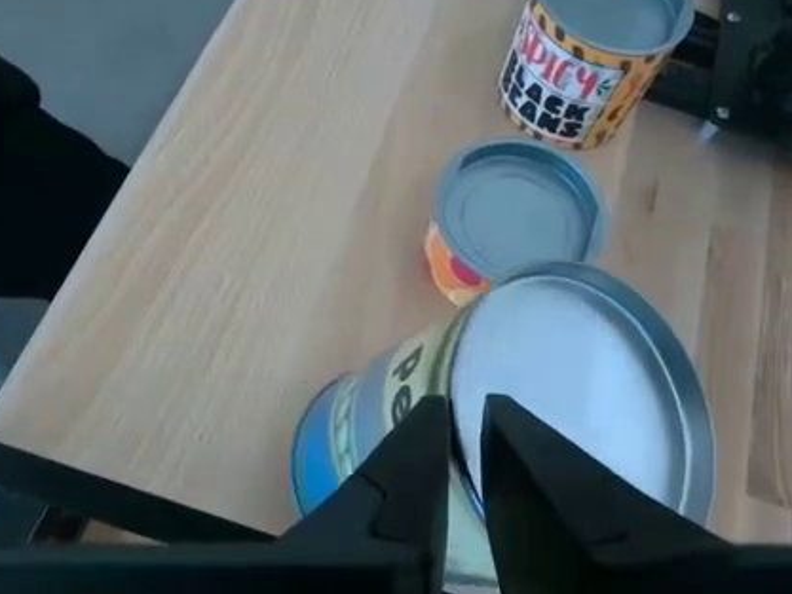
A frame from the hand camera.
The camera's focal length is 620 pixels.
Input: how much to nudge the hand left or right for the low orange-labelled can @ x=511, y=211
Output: 26 millimetres to the right.
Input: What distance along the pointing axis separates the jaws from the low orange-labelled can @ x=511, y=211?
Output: 128 millimetres.
